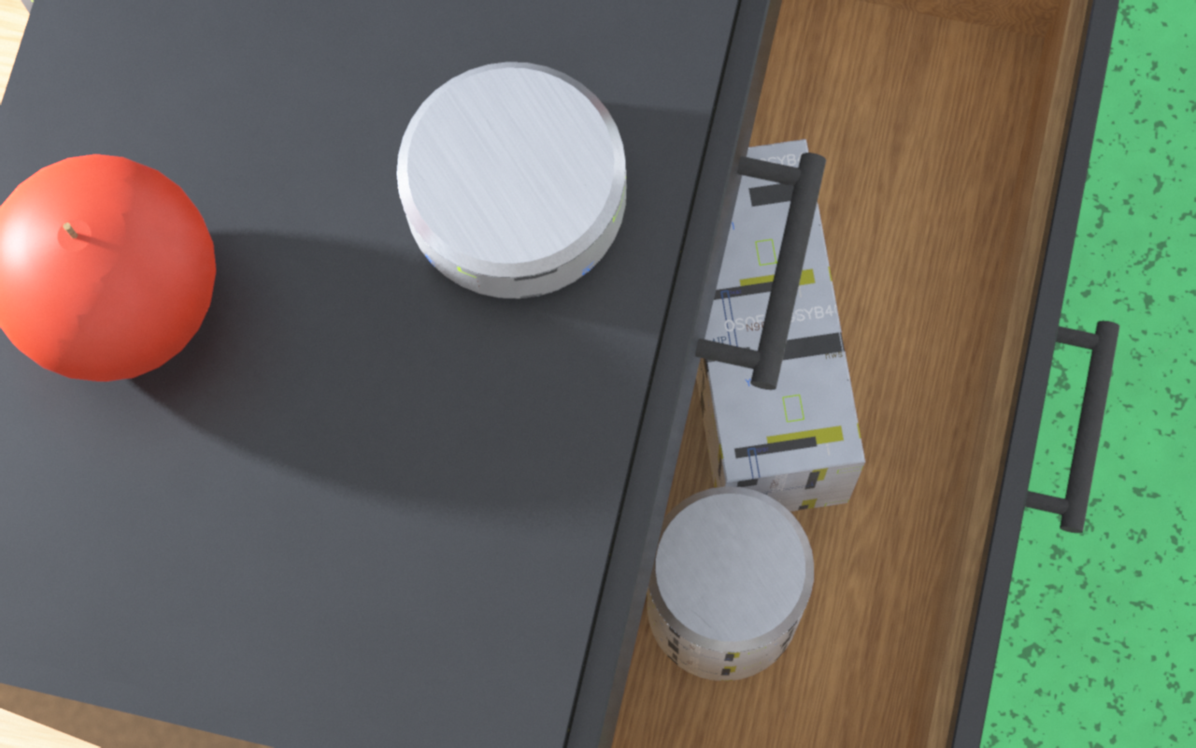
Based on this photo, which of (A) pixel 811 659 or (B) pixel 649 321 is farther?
(A) pixel 811 659

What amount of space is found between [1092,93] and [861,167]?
15.4cm

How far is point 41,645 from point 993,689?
1.232 m

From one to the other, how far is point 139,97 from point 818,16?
0.422 metres

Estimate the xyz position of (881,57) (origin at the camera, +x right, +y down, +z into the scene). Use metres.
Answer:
(0.148, -0.165, 1.146)

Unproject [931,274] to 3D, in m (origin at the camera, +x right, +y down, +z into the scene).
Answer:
(0.169, -0.050, 1.115)

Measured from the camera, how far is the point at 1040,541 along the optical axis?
193.0cm

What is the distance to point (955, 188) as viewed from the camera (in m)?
1.127

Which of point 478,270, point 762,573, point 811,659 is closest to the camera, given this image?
point 478,270

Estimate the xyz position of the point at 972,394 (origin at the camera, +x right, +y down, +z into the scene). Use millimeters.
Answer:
(187, 10, 1098)

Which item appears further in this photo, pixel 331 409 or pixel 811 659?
pixel 811 659

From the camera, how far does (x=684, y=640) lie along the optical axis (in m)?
0.972

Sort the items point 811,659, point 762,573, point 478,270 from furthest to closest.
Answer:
point 811,659 → point 762,573 → point 478,270

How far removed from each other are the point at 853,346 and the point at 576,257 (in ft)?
1.075

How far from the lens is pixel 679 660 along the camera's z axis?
1.041 metres

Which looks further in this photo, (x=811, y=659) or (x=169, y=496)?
(x=811, y=659)

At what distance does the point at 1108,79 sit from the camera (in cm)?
204.0

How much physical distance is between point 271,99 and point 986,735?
1201mm

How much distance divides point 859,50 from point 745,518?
30.0cm

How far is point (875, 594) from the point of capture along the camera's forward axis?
3.522 feet

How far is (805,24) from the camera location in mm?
1152

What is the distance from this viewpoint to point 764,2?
879 mm

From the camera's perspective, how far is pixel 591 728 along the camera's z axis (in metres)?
0.806
